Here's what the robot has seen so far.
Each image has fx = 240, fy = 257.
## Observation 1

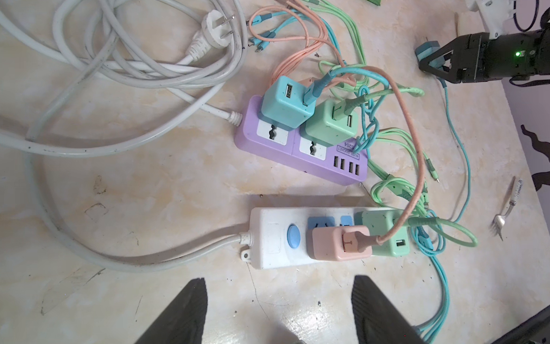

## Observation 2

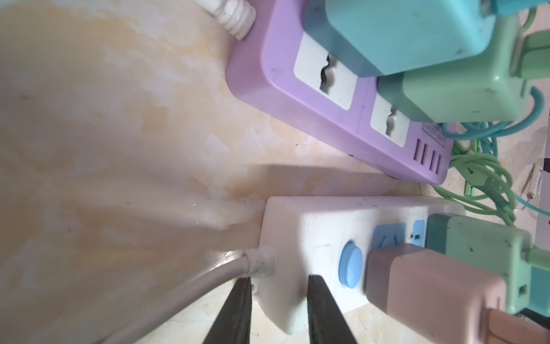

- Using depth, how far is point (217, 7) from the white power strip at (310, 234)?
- Around 90 millimeters.
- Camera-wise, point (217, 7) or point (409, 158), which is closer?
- Point (217, 7).
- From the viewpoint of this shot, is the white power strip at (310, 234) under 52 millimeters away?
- No.
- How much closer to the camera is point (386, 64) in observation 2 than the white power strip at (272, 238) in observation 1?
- 135 millimeters.
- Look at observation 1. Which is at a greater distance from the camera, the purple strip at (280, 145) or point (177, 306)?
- The purple strip at (280, 145).
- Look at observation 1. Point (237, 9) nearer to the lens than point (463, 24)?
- Yes.
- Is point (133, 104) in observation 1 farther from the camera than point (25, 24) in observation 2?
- Yes.
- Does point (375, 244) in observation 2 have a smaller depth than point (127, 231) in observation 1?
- Yes.
